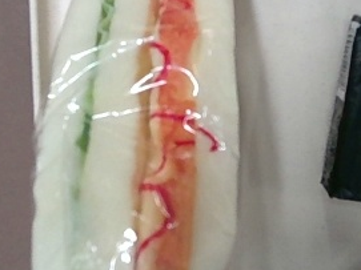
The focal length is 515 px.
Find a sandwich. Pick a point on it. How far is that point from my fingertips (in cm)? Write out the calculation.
Where the fingertips would meet: pixel (140, 259), depth ≈ 15.5 cm
Sandwich: pixel (132, 162), depth ≈ 11.9 cm
Ahead = object depth − fingertip depth = 11.9 − 15.5 = -3.6 cm
Right of the fingertips ≈ 0.1 cm
Down from the fingertips ≈ -3.5 cm
Total distance = √(ahead² + right² + down²) = √((-3.6)² + 0.1² + (-3.5)²) = 5.0 cm
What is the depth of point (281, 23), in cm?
22.1
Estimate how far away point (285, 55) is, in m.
0.222
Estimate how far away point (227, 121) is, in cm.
13.0
